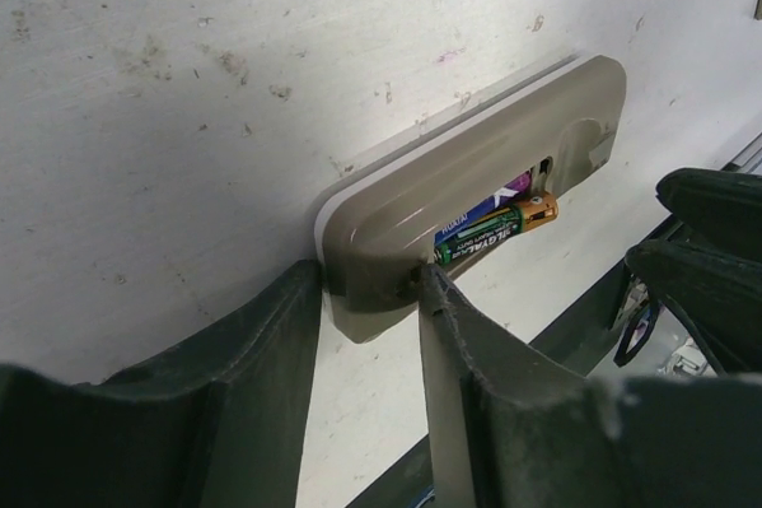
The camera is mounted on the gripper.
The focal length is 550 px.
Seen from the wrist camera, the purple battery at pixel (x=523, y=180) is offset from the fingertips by 2 inches right.
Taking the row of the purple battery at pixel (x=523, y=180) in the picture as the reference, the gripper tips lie below it.
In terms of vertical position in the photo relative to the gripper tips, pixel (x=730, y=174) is further up.
